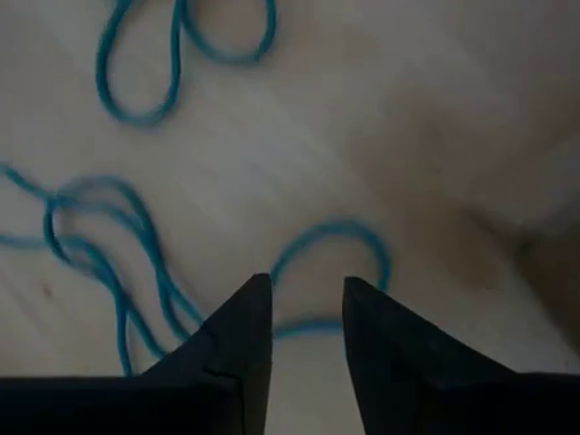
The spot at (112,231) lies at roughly 143 mm from the camera.
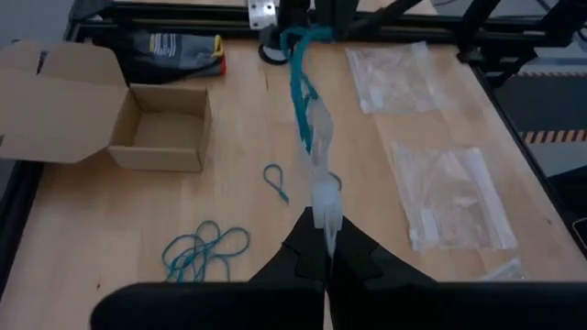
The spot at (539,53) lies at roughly 678 mm from the camera.
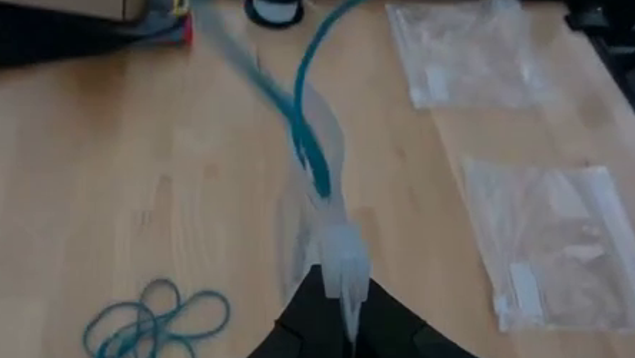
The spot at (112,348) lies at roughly 306 mm from the camera.
